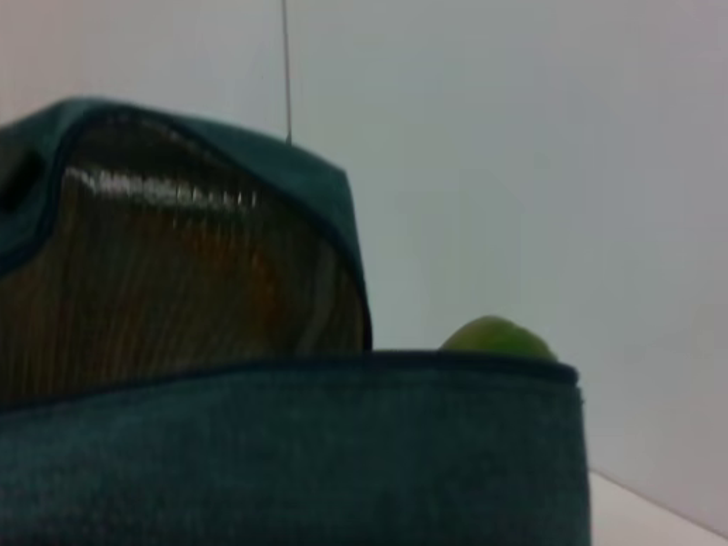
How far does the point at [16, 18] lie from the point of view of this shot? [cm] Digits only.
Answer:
102.9
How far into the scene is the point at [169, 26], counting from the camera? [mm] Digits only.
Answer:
702
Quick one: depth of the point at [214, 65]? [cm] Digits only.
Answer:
65.6
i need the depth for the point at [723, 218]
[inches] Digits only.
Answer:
14.9
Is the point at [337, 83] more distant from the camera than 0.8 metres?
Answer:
Nope
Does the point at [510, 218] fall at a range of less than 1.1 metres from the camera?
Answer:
Yep
